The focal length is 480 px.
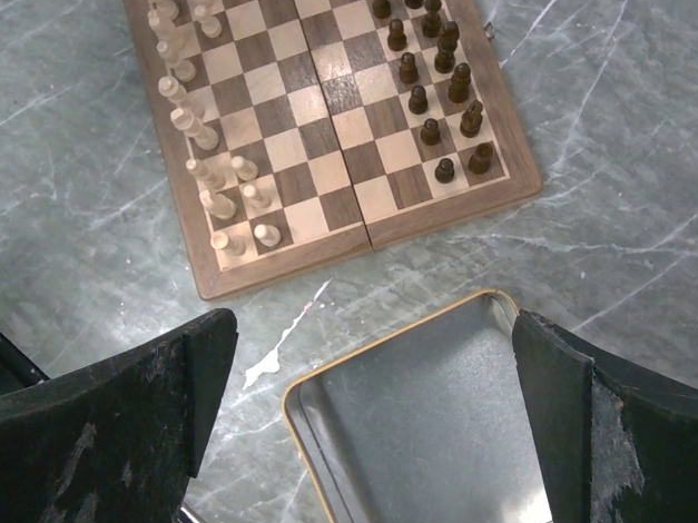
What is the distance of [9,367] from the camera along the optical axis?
1.417 feet

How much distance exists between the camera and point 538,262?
385mm

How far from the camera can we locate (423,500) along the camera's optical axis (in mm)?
372

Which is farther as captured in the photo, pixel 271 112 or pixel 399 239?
pixel 271 112

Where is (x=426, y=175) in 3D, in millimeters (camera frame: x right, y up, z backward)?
(63, 69, -381)

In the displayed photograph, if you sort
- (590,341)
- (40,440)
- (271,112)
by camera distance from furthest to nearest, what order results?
(271,112) > (590,341) > (40,440)

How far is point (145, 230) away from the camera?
1.432 feet

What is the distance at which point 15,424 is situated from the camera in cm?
6.8

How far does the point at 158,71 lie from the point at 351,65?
16.6 centimetres

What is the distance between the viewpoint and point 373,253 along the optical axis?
1.328 feet

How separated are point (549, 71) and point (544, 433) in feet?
1.235

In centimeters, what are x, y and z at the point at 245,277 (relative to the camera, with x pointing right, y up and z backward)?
(-8.1, -1.3, -39.3)

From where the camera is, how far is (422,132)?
0.378 m

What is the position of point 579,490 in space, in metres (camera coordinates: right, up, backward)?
(0.046, -0.045, -0.092)

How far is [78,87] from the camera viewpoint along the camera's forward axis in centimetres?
46.3

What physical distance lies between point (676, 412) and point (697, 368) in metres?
0.381

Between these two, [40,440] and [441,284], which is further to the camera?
[441,284]

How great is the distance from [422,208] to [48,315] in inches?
13.21

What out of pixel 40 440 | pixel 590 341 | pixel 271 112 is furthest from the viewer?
pixel 271 112

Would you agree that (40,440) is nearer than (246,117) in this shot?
Yes

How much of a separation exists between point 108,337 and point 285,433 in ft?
0.568

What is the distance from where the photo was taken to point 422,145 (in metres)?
0.385

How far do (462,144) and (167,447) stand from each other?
33.1 centimetres
